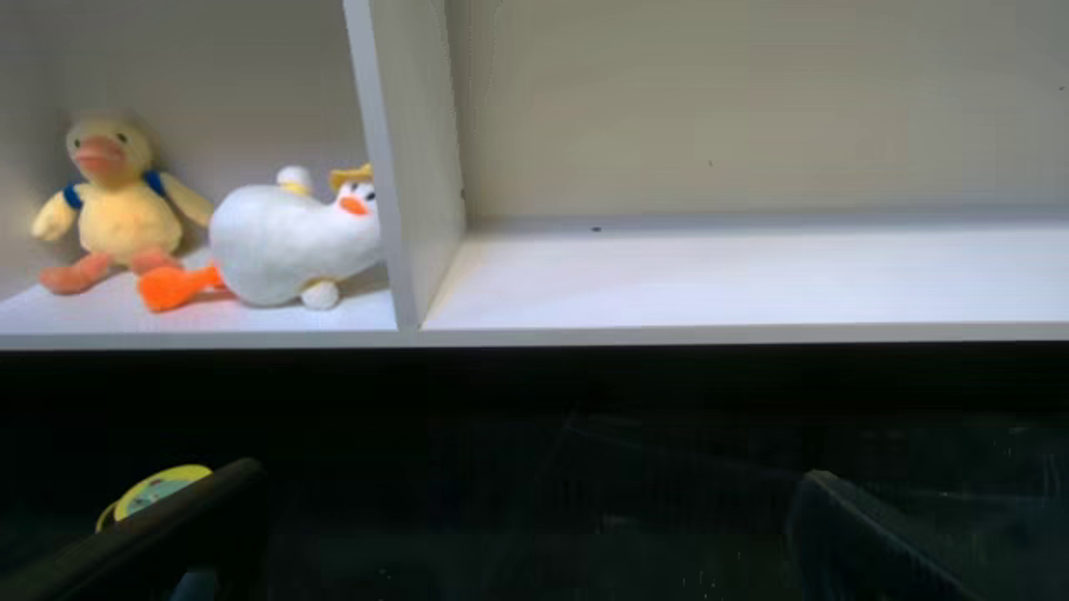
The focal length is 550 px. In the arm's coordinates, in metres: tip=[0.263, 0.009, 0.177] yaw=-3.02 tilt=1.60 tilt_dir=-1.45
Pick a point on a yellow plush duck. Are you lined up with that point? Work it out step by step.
Yellow plush duck: pixel (127, 219)
Where the gripper would land, going straight down: below the image
Error right in the image ≈ -0.305 m
Error up in the image ≈ 0.304 m
Image right, in the arm's axes = (cos(yaw), sin(yaw)) = (cos(-3.02), sin(-3.02)) = (-0.993, -0.121)
Image up, in the arm's axes = (-sin(yaw), cos(yaw)) = (0.121, -0.993)
Move = error right × image right + error up × image up = -0.305 × (-0.993, -0.121) + 0.304 × (0.121, -0.993) = (0.340, -0.265) m
New position = tip + move = (0.263, 0.009) + (0.340, -0.265) = (0.603, -0.256) m
Distance to move = √(0.340² + (-0.265)²) = 0.431 m
Lined up (within 0.02 m)? 0.431 ≥ 0.02, so no
